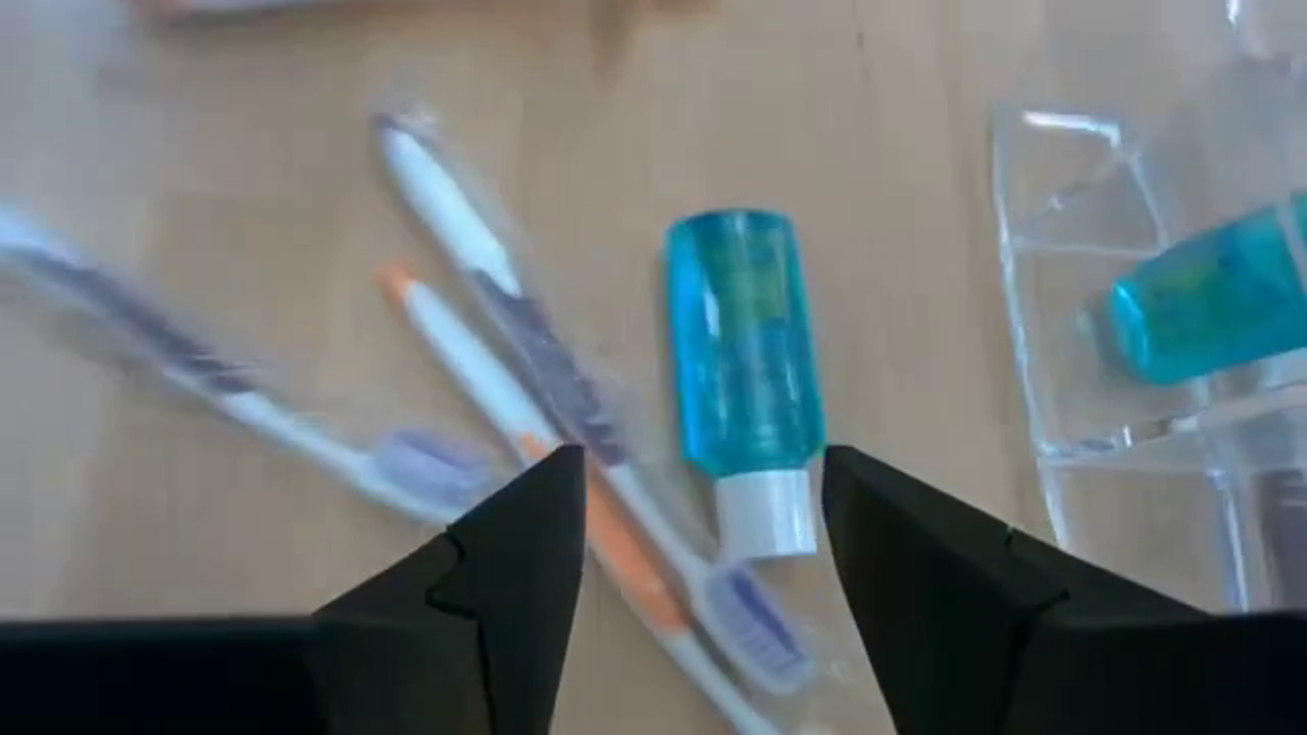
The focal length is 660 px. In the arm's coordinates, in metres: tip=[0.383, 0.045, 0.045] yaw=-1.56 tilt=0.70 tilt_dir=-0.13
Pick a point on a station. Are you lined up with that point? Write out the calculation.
Station: at (1114, 307)
Going straight down, the gripper lands at: (666, 514)
Offset right in the image ≈ 0.138 m
Offset up in the image ≈ 0.063 m
Image right, in the arm's axes = (cos(yaw), sin(yaw)) = (cos(-1.56), sin(-1.56)) = (0.011, -1.000)
Image up, in the arm's axes = (-sin(yaw), cos(yaw)) = (1.000, 0.011)
Move = offset right × image right + offset up × image up = 0.138 × (0.011, -1.000) + 0.063 × (1.000, 0.011) = (0.065, -0.137) m
Target = tip + move = (0.383, 0.045) + (0.065, -0.137) = (0.448, -0.092) m
Length of the move = √(0.065² + (-0.137)²) = 0.152 m
Lined up (within 0.02 m)? 0.152 ≥ 0.02, so no
